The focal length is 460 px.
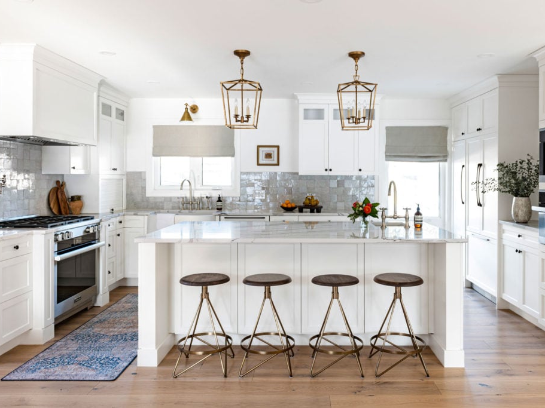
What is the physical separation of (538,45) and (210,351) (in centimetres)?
372

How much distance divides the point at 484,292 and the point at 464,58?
2778mm

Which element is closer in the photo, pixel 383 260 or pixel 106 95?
pixel 383 260

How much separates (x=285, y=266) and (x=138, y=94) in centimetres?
375

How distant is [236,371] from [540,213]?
2.92 meters

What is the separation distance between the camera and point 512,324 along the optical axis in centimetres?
444

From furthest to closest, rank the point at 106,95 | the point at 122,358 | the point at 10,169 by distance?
the point at 106,95 > the point at 10,169 > the point at 122,358

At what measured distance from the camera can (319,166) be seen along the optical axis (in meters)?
6.30

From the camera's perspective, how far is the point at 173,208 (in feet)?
22.1

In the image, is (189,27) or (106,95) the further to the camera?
(106,95)

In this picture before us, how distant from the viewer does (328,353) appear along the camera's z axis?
138 inches

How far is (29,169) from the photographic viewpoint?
492 cm

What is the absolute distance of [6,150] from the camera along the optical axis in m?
4.53

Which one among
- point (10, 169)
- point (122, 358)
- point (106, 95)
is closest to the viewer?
point (122, 358)

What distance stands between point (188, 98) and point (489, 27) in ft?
13.7

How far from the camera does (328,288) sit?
3726 mm

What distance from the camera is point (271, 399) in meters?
2.89

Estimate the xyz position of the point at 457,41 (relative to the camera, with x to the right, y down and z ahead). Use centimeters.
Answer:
(156, -137, 390)

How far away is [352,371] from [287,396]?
23.7 inches

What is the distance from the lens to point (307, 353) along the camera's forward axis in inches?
144

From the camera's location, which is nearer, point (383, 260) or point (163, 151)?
point (383, 260)

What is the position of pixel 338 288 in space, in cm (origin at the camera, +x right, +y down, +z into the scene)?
(53, 68, 371)

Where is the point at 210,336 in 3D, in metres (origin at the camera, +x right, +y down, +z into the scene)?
(-0.50, 1.08, 3.79)
